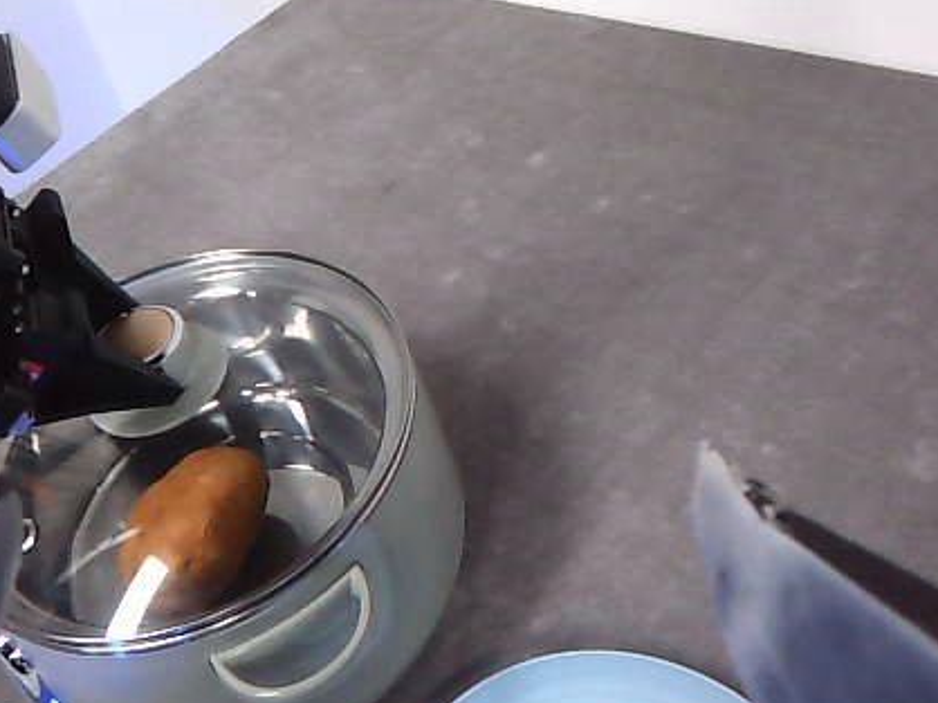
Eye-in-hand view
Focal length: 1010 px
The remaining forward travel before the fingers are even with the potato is 0.305 m.
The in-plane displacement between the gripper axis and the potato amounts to 0.079 m to the left and 0.204 m down.
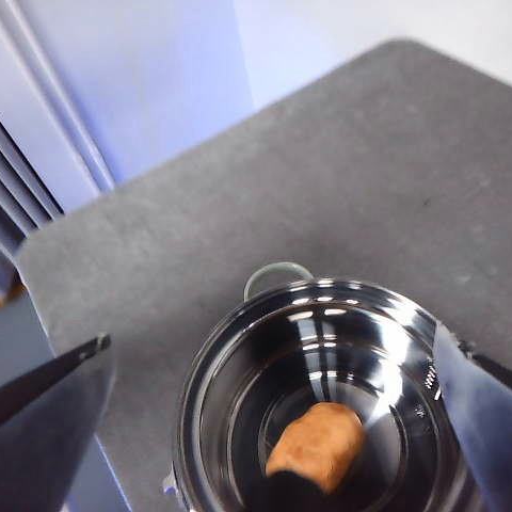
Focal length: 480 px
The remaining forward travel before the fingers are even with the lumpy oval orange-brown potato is 0.183 m.
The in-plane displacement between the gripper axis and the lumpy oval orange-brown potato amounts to 0.032 m to the right and 0.206 m down.
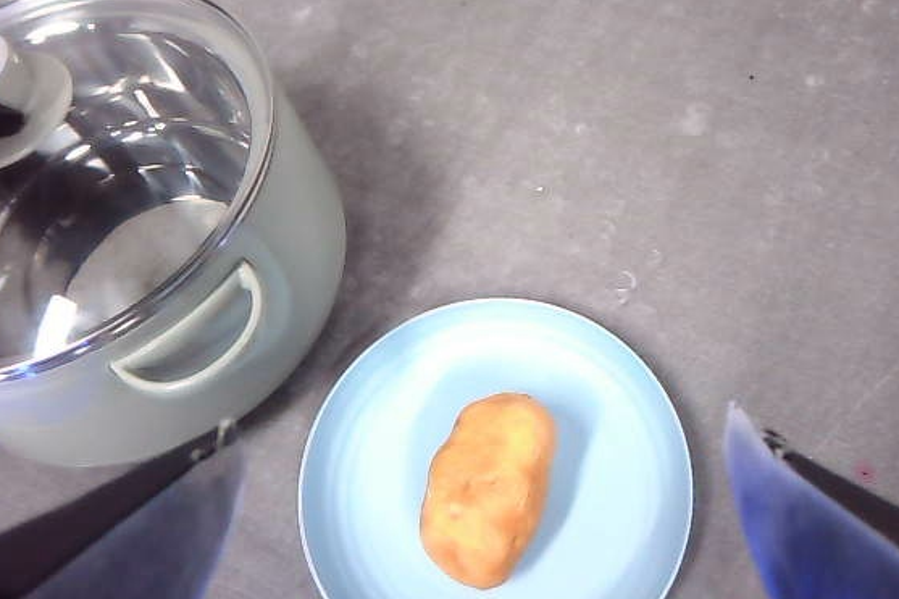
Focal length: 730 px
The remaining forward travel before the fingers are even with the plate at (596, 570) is 0.175 m.
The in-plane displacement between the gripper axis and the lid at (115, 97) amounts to 0.222 m to the left and 0.028 m up.
